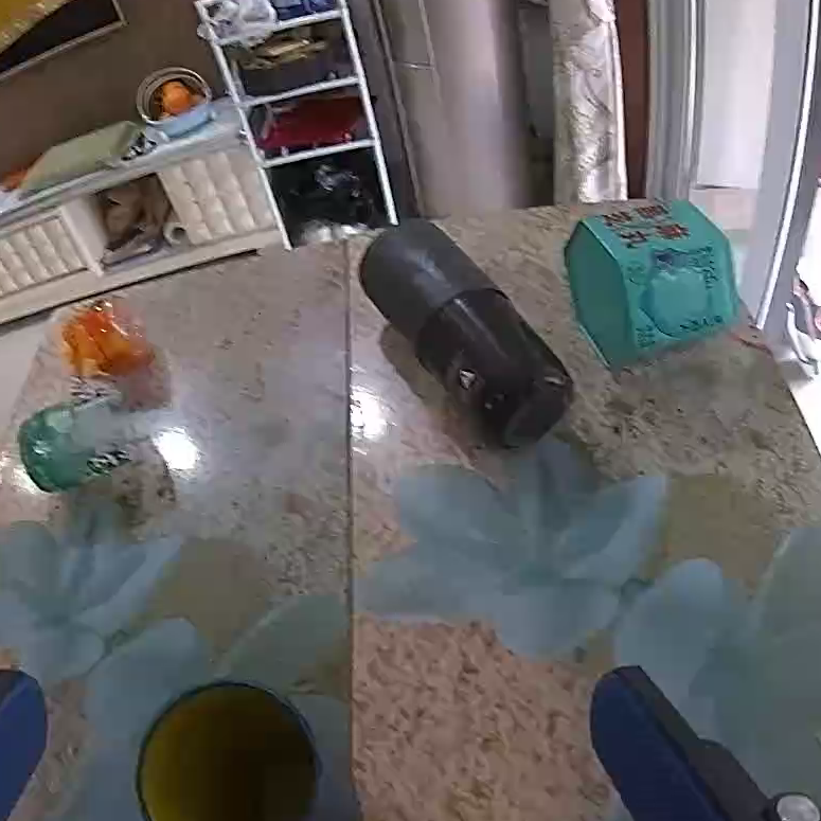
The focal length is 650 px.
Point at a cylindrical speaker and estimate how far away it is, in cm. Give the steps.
Location: (465, 338)
Opposite edges: (423, 369), (507, 295)
Apparent span = sqrt((507 - 423)^2 + (369 - 295)^2) = 112 px
Physical span: about 7.2 cm
Distance from the camera = focal length * physical span / apparent span = 650 * 7.2 / 112 = 41.8 cm
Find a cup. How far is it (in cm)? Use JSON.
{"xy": [234, 778], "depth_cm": 30.5}
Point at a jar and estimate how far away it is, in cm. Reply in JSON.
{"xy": [78, 444], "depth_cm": 44.1}
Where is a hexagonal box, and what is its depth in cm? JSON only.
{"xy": [650, 285], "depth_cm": 34.6}
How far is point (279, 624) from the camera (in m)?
0.38
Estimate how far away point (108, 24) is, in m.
1.45
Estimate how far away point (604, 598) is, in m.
0.34
